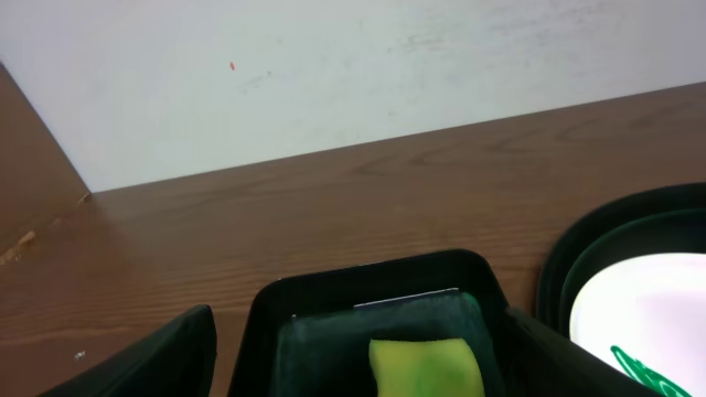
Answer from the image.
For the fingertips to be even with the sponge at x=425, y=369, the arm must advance 3.3 inches.
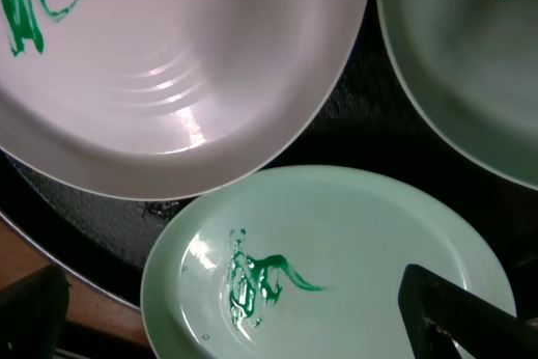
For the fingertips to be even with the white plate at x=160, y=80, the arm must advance 3.3 inches.
